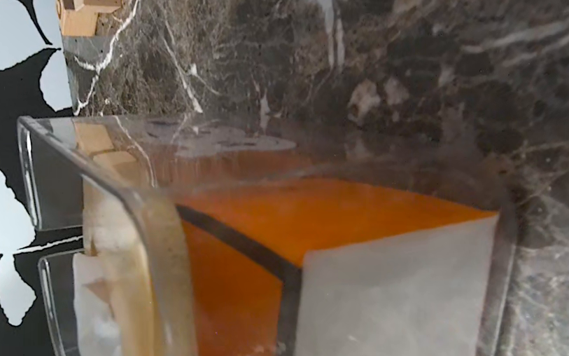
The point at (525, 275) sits 14.0 cm from the camera.
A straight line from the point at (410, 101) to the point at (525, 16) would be 4.1 cm long.
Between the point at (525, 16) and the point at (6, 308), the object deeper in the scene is the point at (6, 308).
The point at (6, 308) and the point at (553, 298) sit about 64.0 cm from each other.
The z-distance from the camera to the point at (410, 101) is 16.9 cm.
